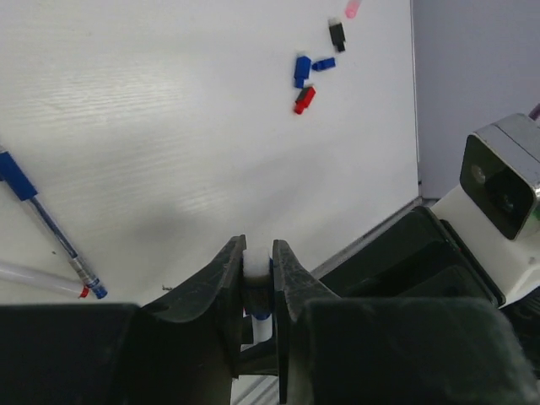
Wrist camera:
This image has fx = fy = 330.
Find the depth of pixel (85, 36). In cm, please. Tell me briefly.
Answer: It's roughly 21.9 cm from the lens.
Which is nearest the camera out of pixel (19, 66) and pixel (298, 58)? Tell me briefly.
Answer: Looks like pixel (19, 66).
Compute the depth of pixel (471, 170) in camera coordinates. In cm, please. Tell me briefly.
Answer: 15.4 cm or so.
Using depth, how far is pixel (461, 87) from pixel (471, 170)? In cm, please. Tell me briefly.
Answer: Around 54.7 cm, point to point.
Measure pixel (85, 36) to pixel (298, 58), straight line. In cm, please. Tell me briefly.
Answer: They're about 21.7 cm apart.
